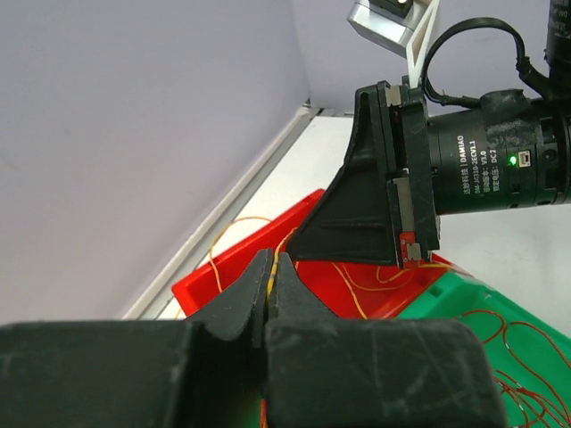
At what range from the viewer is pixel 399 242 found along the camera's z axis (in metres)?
0.189

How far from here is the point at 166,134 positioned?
1.163 feet

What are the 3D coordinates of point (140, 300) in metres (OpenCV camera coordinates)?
(-0.150, 0.083, 0.352)

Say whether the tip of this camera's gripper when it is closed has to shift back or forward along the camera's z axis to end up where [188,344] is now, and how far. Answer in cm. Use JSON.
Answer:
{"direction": "back", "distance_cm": 11.4}

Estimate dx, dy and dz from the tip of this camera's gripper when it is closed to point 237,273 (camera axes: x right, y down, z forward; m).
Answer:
(-0.031, 0.024, 0.109)

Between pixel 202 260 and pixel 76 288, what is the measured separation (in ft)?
0.382

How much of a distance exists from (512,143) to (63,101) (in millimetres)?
301

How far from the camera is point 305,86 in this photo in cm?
58.0

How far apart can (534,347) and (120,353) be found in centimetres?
24.2

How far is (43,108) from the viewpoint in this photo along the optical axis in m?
0.254

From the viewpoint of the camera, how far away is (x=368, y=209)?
20.9 centimetres

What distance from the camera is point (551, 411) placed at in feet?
0.634

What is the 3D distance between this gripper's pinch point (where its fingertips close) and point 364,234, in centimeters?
8.4

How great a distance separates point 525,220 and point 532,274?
0.200ft

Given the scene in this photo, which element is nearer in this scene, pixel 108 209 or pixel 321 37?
pixel 108 209

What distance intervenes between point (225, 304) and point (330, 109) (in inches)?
21.28

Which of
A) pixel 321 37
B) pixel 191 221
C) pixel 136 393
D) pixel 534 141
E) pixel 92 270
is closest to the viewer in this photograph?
pixel 136 393

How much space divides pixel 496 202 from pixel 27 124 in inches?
12.10

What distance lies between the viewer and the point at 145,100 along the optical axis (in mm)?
327

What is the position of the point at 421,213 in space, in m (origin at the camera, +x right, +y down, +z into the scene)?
(0.067, -0.003, 0.175)

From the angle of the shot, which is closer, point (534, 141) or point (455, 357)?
point (455, 357)

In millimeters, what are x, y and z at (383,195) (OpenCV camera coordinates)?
(53, -13, 196)

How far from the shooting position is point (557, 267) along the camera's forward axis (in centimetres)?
27.6

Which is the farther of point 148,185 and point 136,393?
point 148,185

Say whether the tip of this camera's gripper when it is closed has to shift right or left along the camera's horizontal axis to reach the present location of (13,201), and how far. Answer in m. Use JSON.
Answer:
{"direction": "left", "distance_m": 0.192}

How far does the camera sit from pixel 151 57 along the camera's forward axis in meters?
0.323

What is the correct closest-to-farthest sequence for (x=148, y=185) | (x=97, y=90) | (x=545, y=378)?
1. (x=545, y=378)
2. (x=97, y=90)
3. (x=148, y=185)
